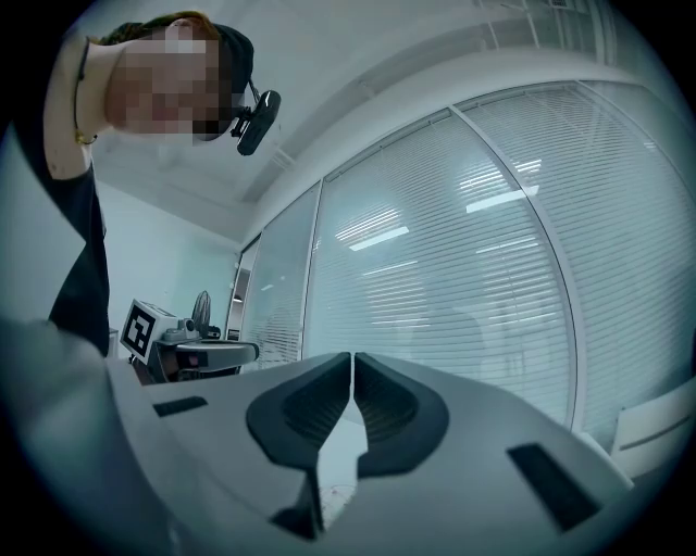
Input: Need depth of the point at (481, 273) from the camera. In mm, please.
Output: 440 mm
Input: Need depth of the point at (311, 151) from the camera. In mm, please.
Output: 1709 mm
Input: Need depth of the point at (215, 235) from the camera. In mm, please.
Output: 2157 mm
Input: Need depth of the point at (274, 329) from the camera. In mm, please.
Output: 1048 mm
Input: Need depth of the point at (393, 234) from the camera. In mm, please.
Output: 693 mm
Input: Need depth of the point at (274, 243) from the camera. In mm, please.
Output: 1466 mm
